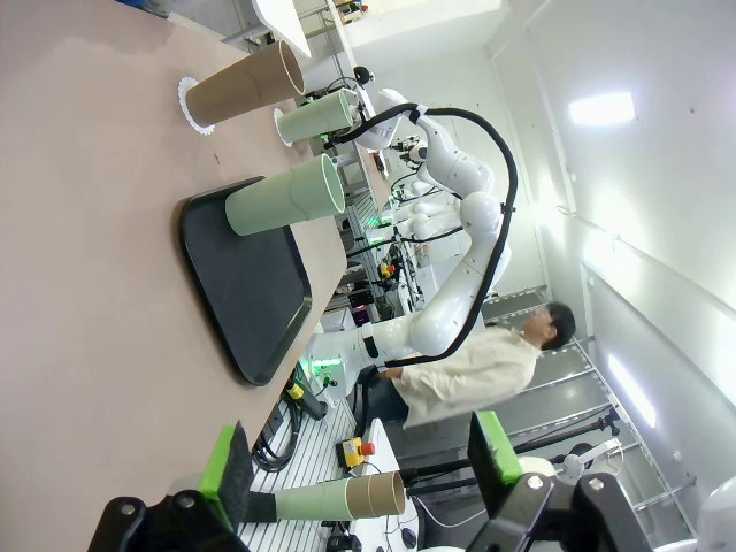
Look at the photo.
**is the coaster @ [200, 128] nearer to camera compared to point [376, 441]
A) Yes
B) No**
A) Yes

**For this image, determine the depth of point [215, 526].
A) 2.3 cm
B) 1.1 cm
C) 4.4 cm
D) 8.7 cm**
D) 8.7 cm

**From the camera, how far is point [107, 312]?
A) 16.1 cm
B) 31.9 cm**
B) 31.9 cm

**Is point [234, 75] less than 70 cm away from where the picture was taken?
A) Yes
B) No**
A) Yes

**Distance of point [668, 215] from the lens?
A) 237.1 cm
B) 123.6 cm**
A) 237.1 cm

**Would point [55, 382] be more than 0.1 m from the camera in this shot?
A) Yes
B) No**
A) Yes

